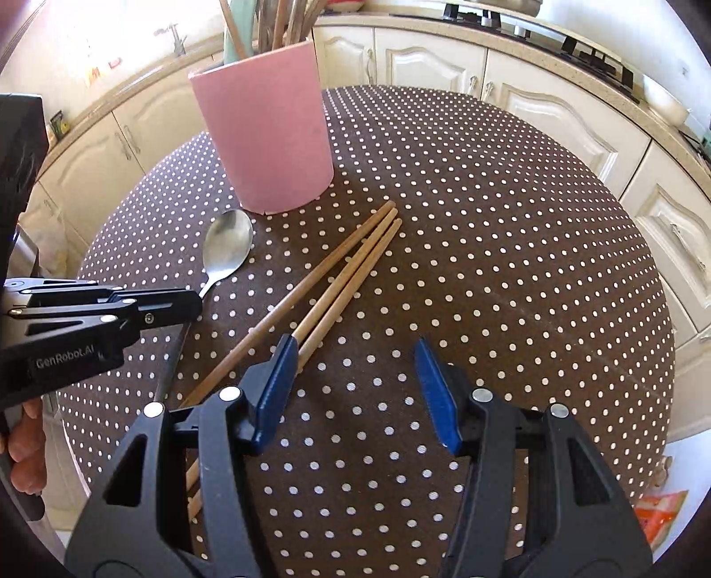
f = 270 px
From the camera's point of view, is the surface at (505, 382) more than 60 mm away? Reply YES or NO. YES.
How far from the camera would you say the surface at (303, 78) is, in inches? Around 4.6 in.
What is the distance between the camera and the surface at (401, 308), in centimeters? Around 13.9 cm.
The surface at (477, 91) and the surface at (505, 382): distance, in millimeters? Around 681 mm.
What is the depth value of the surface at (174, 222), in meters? Around 0.189 m.
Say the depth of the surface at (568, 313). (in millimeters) Around 126 mm.
